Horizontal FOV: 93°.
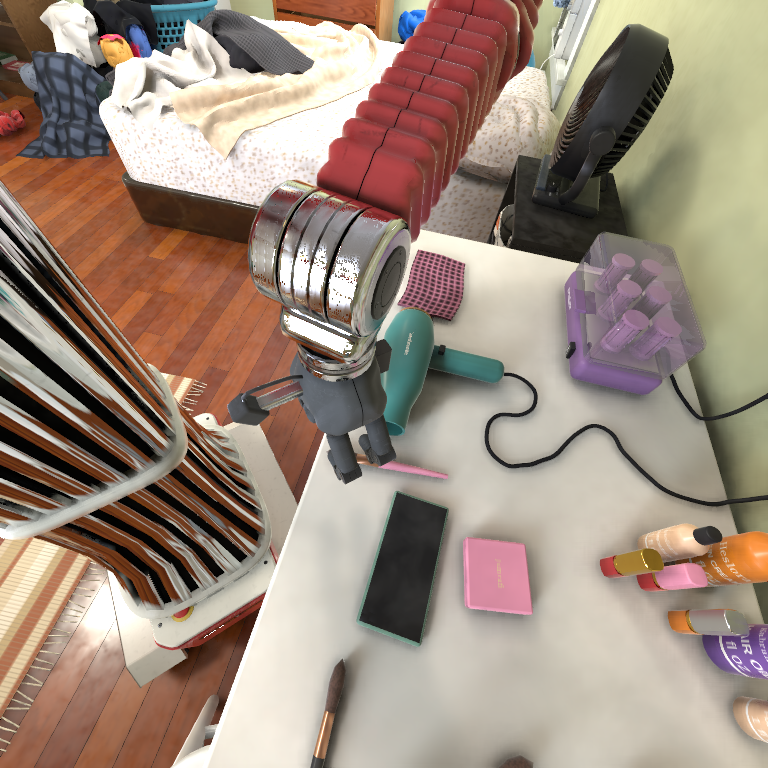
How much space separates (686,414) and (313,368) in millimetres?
595

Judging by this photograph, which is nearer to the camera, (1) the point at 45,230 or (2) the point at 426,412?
(2) the point at 426,412

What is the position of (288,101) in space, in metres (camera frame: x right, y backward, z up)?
(-0.424, -1.605, 1.255)

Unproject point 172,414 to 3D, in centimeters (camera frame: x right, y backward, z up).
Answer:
(-33.6, -57.3, -4.8)

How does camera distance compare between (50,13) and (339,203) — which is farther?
(50,13)

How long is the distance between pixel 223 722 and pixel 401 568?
8.13 inches

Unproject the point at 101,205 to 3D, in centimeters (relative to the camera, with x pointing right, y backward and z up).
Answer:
(-150.4, -192.3, 95.0)

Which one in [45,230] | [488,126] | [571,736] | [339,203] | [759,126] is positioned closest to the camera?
[339,203]

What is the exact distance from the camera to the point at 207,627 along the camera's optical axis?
2.581 ft

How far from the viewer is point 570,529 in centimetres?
44.5

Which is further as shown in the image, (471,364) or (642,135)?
(642,135)

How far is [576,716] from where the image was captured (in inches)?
13.72

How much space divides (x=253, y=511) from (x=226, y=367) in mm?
719

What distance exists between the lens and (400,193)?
200mm

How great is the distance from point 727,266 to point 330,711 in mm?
872

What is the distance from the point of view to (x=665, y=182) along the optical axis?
2.875 feet

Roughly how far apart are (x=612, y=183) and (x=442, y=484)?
1105 millimetres

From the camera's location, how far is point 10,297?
28.6 centimetres

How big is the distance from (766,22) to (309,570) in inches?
48.11

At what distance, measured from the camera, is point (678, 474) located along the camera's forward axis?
1.632 feet

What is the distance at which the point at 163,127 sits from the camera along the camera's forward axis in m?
1.477

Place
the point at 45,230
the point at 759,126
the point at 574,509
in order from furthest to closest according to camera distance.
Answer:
the point at 45,230 > the point at 759,126 > the point at 574,509

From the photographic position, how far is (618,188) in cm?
111.9
